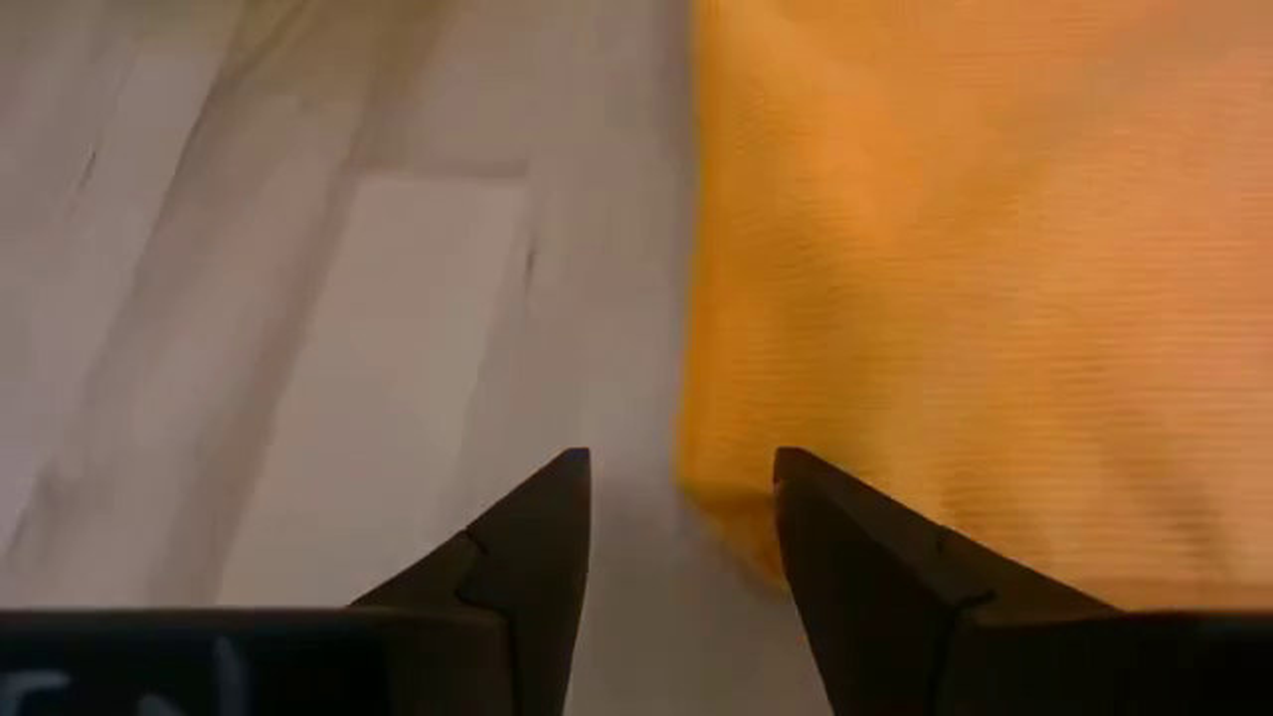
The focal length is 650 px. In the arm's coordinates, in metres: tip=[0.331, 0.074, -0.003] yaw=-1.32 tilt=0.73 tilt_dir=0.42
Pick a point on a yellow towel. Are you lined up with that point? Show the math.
Yellow towel: pixel (983, 321)
Where the gripper would land, going straight down: (696, 474)
Error right in the image ≈ 0.051 m
Error up in the image ≈ 0.025 m
Image right, in the arm's axes = (cos(yaw), sin(yaw)) = (cos(-1.32), sin(-1.32)) = (0.248, -0.969)
Image up, in the arm's axes = (-sin(yaw), cos(yaw)) = (0.969, 0.248)
Move = error right × image right + error up × image up = 0.051 × (0.248, -0.969) + 0.025 × (0.969, 0.248) = (0.037, -0.043) m
Goal = tip + move = (0.331, 0.074) + (0.037, -0.043) = (0.368, 0.031) m
Length of the move = √(0.037² + (-0.043)²) = 0.057 m
Lined up (within 0.02 m)? 0.057 ≥ 0.02, so no
